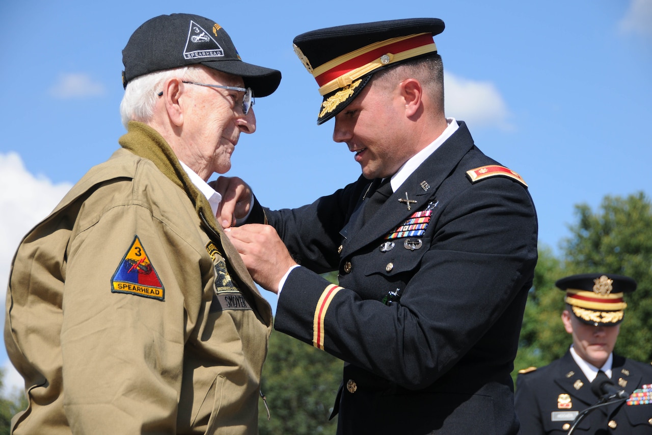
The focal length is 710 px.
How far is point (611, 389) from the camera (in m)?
6.805
